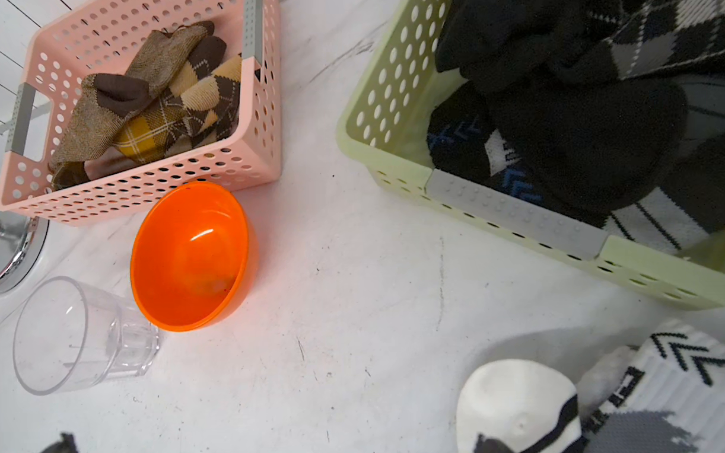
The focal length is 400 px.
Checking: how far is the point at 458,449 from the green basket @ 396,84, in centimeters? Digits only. 22.4
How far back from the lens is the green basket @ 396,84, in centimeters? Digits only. 29.0
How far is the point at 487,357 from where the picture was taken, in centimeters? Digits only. 27.5
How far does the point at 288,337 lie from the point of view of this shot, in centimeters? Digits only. 30.7
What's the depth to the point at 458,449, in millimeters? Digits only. 259
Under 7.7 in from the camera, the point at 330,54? No
